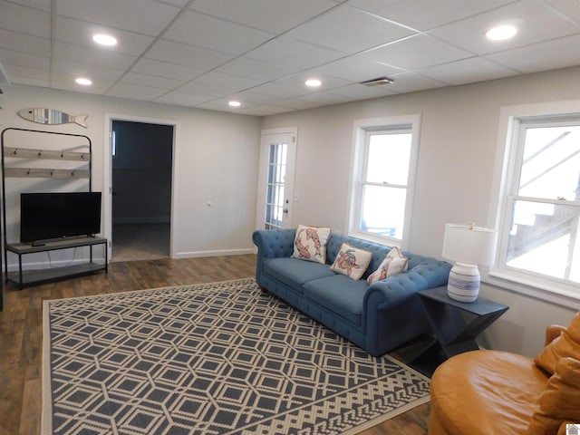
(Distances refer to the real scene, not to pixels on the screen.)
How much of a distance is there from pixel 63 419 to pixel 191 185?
13.8 feet

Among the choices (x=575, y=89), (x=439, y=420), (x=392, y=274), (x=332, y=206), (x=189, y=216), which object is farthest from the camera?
(x=189, y=216)

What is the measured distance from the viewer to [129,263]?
220 inches

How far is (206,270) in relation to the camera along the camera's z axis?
5418 millimetres

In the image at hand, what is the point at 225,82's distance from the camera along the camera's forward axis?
12.7 feet

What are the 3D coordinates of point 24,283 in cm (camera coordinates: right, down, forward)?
(-304, 75, 426)

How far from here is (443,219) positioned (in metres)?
3.57

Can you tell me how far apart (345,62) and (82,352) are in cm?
305

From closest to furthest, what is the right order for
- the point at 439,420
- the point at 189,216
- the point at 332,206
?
the point at 439,420 < the point at 332,206 < the point at 189,216

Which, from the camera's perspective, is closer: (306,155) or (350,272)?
(350,272)

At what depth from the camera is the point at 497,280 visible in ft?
10.3

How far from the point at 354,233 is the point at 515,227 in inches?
72.6

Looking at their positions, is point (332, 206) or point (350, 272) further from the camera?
point (332, 206)

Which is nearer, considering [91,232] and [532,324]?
[532,324]

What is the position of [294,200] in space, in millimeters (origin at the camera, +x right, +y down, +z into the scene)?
(62, -257, 5695)

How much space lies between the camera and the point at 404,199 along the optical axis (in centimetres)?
407

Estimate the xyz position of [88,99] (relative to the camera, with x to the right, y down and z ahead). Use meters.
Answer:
(-2.74, -1.61, 5.06)

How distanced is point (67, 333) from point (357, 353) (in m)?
2.48

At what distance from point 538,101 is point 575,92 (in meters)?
0.23

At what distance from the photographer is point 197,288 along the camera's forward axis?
4570 mm

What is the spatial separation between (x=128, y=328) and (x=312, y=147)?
130 inches

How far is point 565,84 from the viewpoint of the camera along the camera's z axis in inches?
107

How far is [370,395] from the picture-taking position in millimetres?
2555
